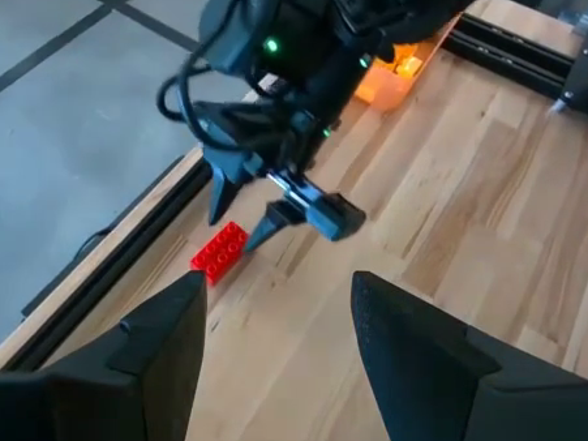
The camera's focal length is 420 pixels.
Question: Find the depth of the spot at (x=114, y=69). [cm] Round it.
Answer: 169 cm.

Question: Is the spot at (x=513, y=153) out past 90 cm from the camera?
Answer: No.

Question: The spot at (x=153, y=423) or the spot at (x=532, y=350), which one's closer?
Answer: The spot at (x=153, y=423).

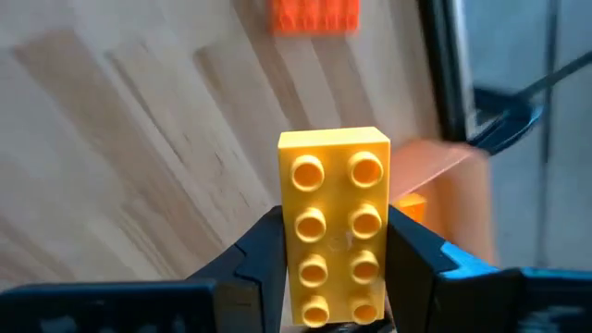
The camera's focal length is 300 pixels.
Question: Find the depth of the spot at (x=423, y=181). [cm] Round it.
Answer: 24 cm.

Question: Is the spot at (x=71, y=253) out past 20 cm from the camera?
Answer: Yes.

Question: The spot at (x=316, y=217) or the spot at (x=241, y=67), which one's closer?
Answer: The spot at (x=316, y=217).

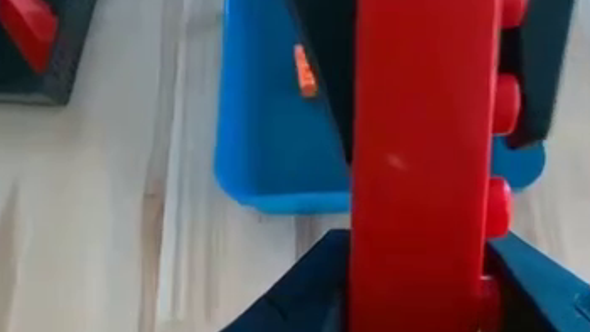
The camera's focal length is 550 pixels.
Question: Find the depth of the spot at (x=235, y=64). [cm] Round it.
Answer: 36 cm.

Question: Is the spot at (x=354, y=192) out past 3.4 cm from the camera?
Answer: Yes.

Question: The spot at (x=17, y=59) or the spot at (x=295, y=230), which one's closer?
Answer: The spot at (x=295, y=230).

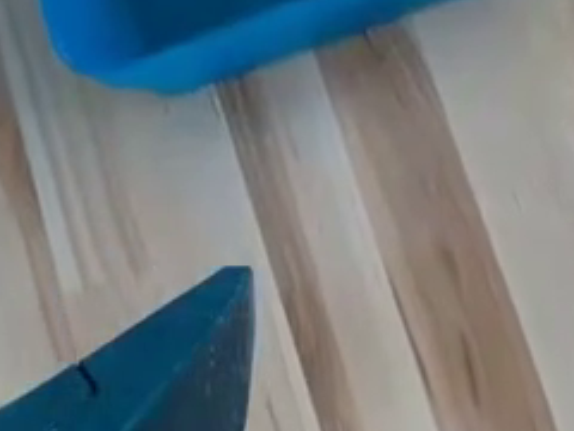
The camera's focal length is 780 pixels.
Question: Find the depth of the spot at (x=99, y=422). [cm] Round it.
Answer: 7 cm.

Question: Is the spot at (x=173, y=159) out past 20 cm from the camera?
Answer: Yes.

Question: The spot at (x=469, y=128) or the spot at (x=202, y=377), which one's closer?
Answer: The spot at (x=202, y=377).

